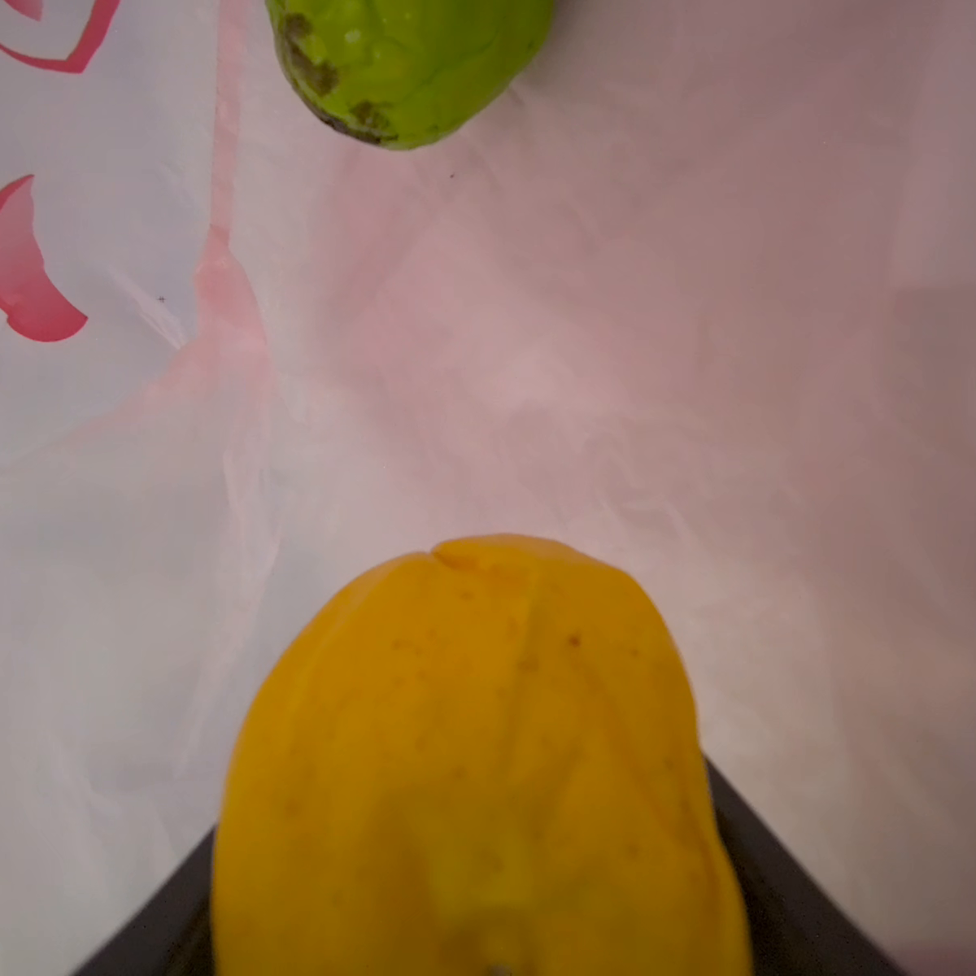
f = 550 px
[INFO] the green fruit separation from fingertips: 12.6 cm
